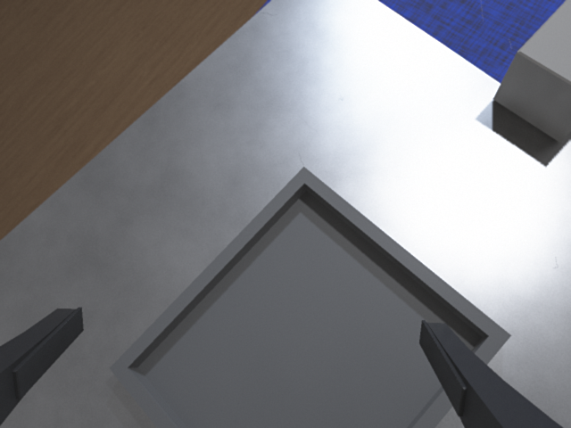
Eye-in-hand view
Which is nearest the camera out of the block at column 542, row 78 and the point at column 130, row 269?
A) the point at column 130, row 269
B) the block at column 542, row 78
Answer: B
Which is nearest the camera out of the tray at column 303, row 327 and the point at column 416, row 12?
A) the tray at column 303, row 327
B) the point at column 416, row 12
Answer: A
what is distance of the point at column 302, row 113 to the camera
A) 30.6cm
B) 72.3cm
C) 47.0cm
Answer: A
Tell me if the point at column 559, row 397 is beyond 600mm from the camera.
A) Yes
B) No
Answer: B
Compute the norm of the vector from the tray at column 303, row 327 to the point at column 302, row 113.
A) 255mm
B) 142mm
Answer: B
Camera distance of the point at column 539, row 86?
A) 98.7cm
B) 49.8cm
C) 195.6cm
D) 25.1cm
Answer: D
